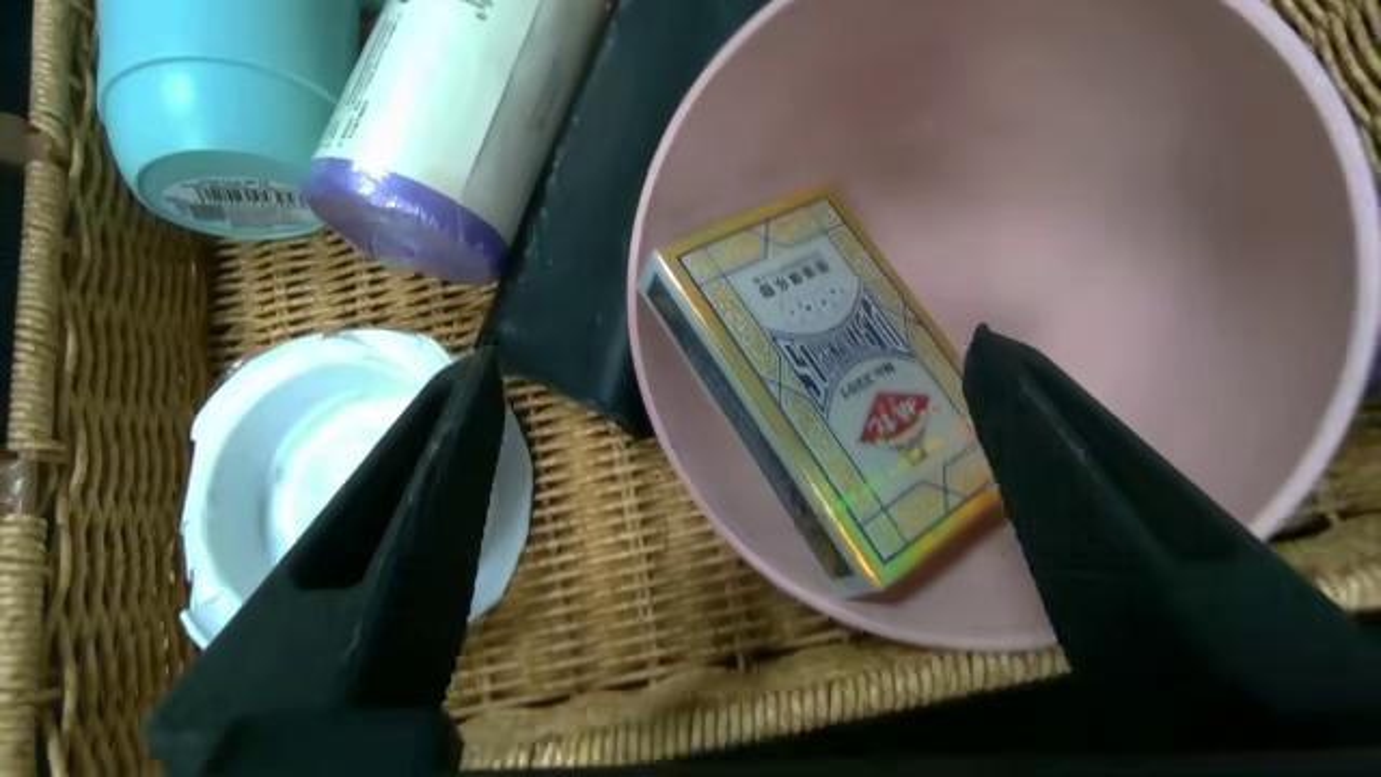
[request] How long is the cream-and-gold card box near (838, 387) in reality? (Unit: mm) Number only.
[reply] 93
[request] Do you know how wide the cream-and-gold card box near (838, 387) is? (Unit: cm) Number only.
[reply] 5.7
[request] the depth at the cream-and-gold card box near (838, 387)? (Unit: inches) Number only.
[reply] 6.7
